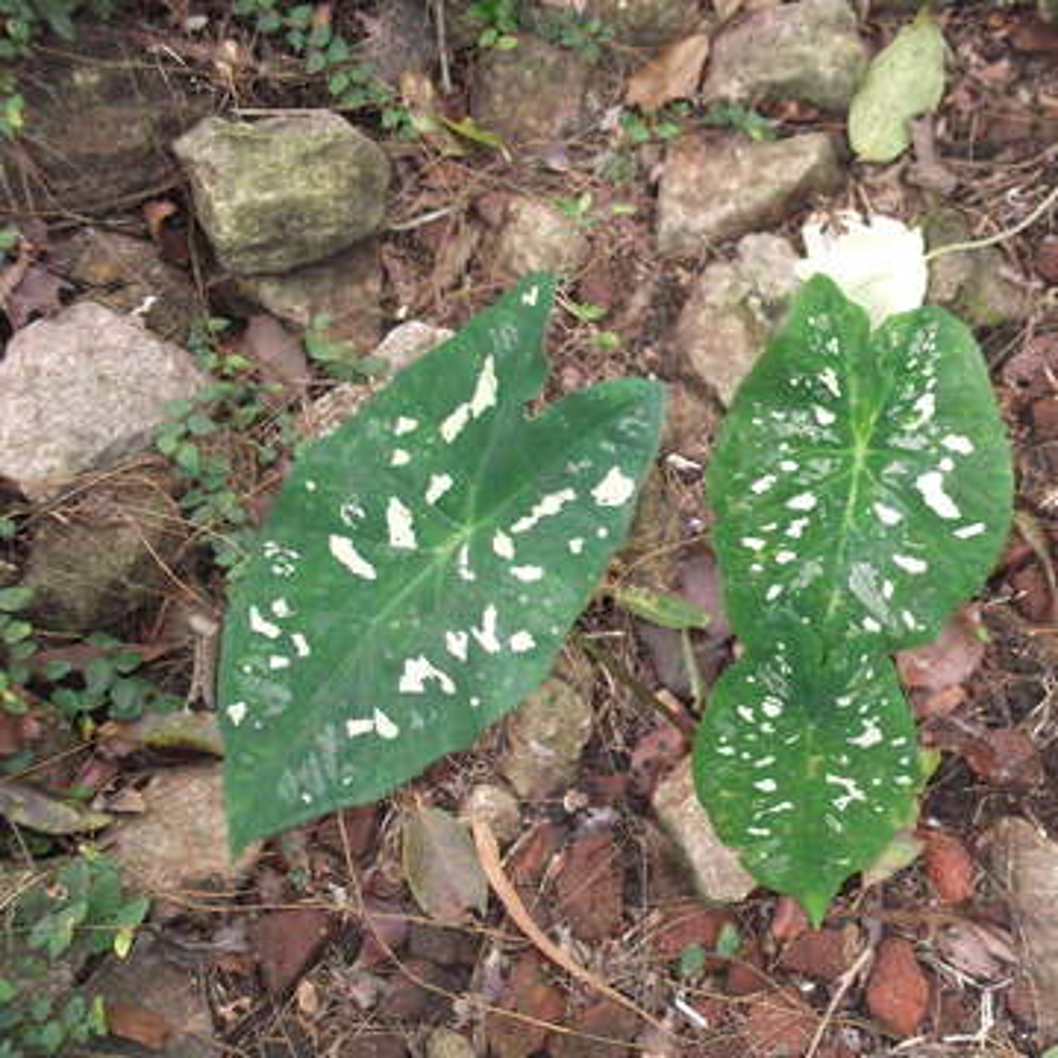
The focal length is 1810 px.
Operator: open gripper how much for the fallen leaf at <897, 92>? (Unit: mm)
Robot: Just about 39 mm.
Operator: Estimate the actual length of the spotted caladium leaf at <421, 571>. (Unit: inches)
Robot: It's about 9.8 in long.
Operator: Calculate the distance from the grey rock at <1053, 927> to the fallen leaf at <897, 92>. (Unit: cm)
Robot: It's about 43.4 cm.
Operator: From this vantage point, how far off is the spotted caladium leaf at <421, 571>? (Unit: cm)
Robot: It's about 71.6 cm away.
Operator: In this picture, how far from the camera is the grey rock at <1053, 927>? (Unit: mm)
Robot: It's roughly 835 mm from the lens.
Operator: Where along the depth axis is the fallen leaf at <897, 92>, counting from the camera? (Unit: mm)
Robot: 953 mm or so.
